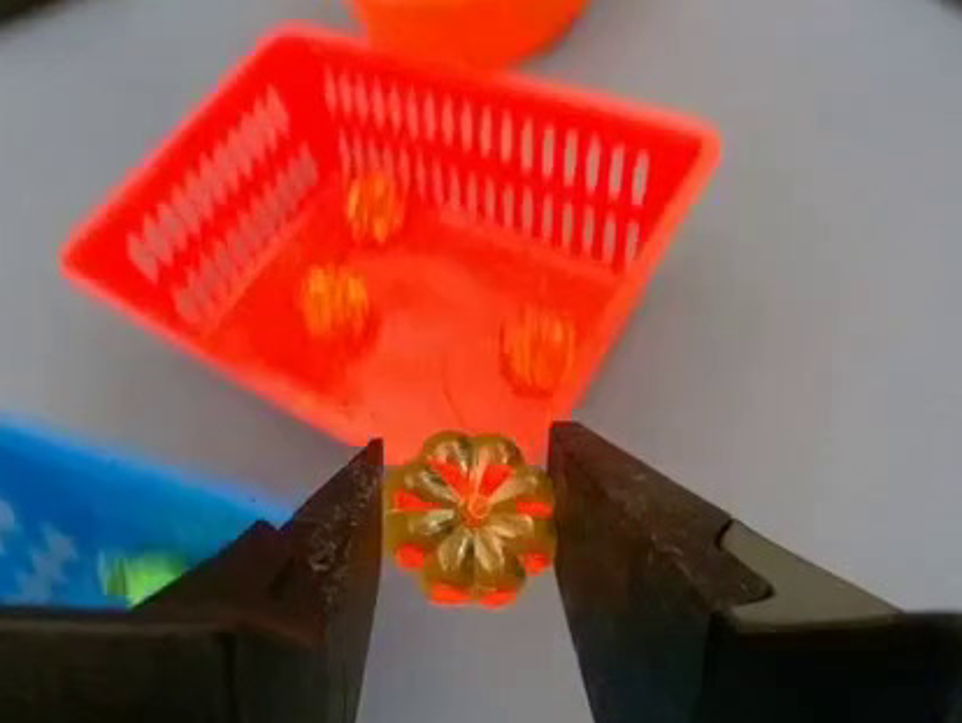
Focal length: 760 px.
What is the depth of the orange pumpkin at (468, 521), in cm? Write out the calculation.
Physical size: about 2.1 cm
Edges: (468, 433), (468, 603)
Size in the image = 603 - 433 = 170 px
Depth = focal length * physical size / size in the image = 760 * 2.1 / 170 = 9.4 cm
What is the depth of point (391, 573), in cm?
20.4
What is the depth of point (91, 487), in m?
0.19
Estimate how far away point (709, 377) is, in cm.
21.2
